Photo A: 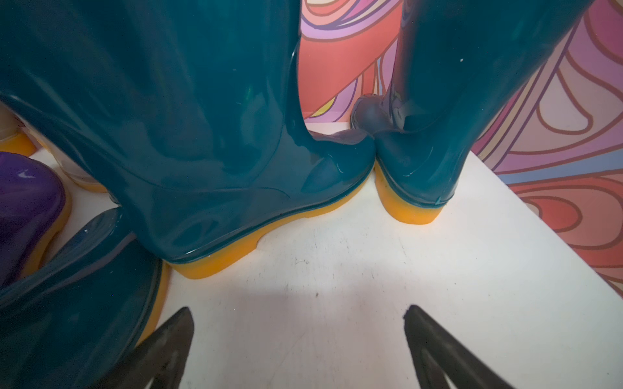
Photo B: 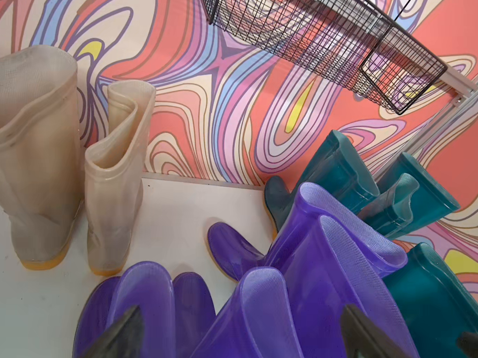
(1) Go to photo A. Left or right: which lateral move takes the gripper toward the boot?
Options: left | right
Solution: right
